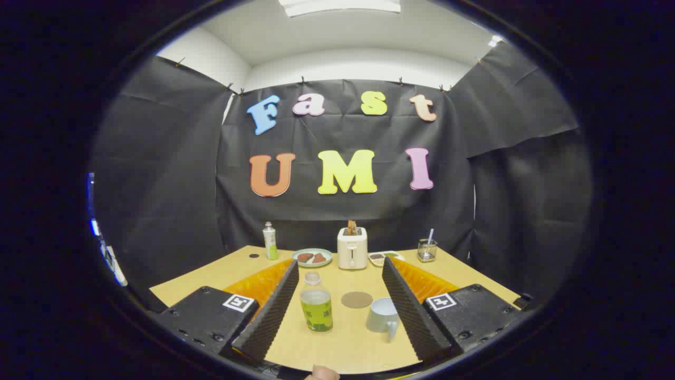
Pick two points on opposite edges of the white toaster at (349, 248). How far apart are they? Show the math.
Physical span ≈ 12.4 cm
Edges: (337, 248), (367, 248)
Apparent span = 367 - 337 = 30 px
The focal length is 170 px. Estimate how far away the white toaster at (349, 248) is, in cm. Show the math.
Distance = focal length * physical span / apparent span = 170 * 12.4 / 30 = 70.3 cm
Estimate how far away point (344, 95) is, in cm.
105.9
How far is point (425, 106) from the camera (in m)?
1.028
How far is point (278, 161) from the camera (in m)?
1.022
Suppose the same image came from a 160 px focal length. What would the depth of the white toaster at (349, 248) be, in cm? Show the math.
Distance = focal length * physical span / apparent span = 160 * 12.4 / 30 = 66.1 cm
